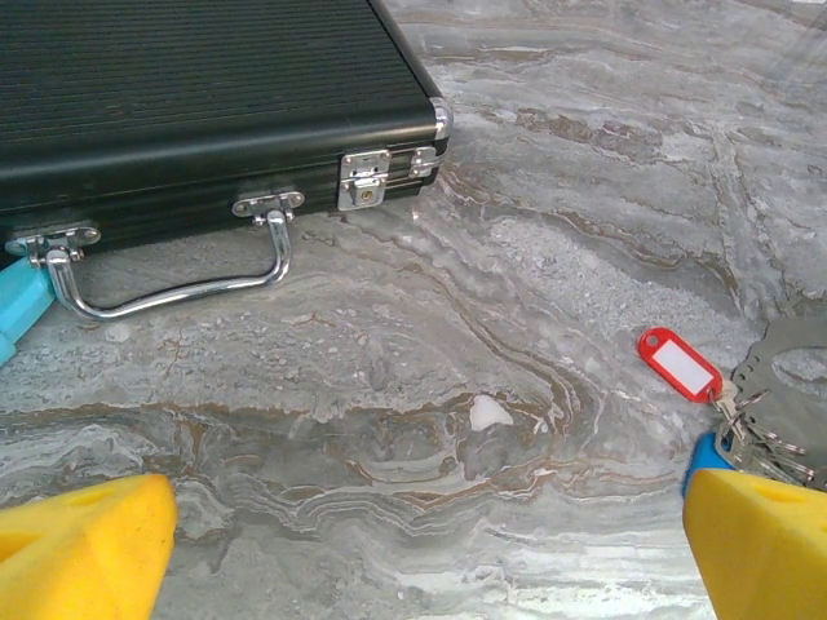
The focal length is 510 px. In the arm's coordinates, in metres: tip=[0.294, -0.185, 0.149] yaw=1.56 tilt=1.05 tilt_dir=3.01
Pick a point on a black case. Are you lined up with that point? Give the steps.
Black case: at (194, 91)
Going straight down, the gripper lands at: (356, 580)
Gap right in the image ~ -0.098 m
Gap up in the image ~ 0.195 m
Image right, in the arm's axes = (cos(yaw), sin(yaw)) = (cos(1.56), sin(1.56)) = (0.011, 1.000)
Image up, in the arm's axes = (-sin(yaw), cos(yaw)) = (-1.000, 0.011)
Move = gap right * image right + gap up * image up = -0.098 * (0.011, 1.000) + 0.195 * (-1.000, 0.011) = (-0.196, -0.096) m
Goal = tip + move = (0.294, -0.185) + (-0.196, -0.096) = (0.098, -0.281) m
Distance to move = sqrt((-0.196)**2 + (-0.096)**2) = 0.218 m
Lined up (within 0.02 m)? 0.218 >= 0.02, so no
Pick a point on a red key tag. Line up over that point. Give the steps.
Red key tag: at (679, 366)
Going straight down, the gripper lands at: (356, 580)
Gap right in the image ~ 0.170 m
Gap up in the image ~ 0.110 m
Image right, in the arm's axes = (cos(yaw), sin(yaw)) = (cos(1.56), sin(1.56)) = (0.011, 1.000)
Image up, in the arm's axes = (-sin(yaw), cos(yaw)) = (-1.000, 0.011)
Move = gap right * image right + gap up * image up = 0.170 * (0.011, 1.000) + 0.110 * (-1.000, 0.011) = (-0.108, 0.171) m
Goal = tip + move = (0.294, -0.185) + (-0.108, 0.171) = (0.186, -0.014) m
Distance to move = sqrt((-0.108)**2 + 0.171**2) = 0.202 m
Lined up to begin with (within 0.02 m)? 0.202 >= 0.02, so no
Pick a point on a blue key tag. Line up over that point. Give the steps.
Blue key tag: at (704, 452)
Going straight down, the gripper lands at: (356, 580)
Gap right in the image ~ 0.174 m
Gap up in the image ~ 0.063 m
Image right, in the arm's axes = (cos(yaw), sin(yaw)) = (cos(1.56), sin(1.56)) = (0.011, 1.000)
Image up, in the arm's axes = (-sin(yaw), cos(yaw)) = (-1.000, 0.011)
Move = gap right * image right + gap up * image up = 0.174 * (0.011, 1.000) + 0.063 * (-1.000, 0.011) = (-0.061, 0.175) m
Goal = tip + move = (0.294, -0.185) + (-0.061, 0.175) = (0.233, -0.010) m
Distance to move = sqrt((-0.061)**2 + 0.175**2) = 0.185 m
Lined up to begin with (within 0.02 m)? 0.185 >= 0.02, so no
